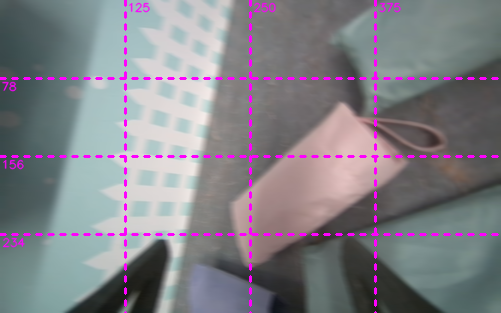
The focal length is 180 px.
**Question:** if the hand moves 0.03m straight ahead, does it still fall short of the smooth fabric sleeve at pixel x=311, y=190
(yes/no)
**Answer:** Yes

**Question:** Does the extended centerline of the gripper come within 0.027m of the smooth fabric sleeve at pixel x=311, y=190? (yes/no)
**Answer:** No

